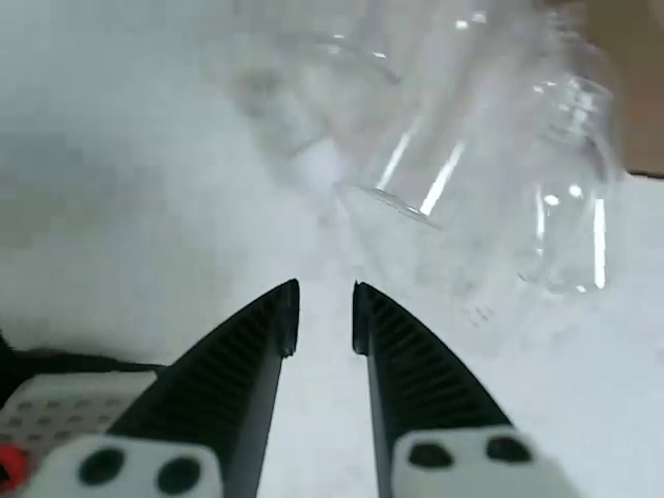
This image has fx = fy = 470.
12 centimeters: is the white table at pixel (x=126, y=187) farther than that from the camera? (Y/N) Answer: Y
10 centimeters: is point (x=406, y=180) farther than that from the camera? (Y/N) Answer: Y
10 centimeters: is point (x=138, y=320) farther than that from the camera? (Y/N) Answer: Y
50 centimeters: is point (x=561, y=216) farther than that from the camera? (Y/N) Answer: N
50 centimeters: is point (x=273, y=39) farther than that from the camera? (Y/N) Answer: N
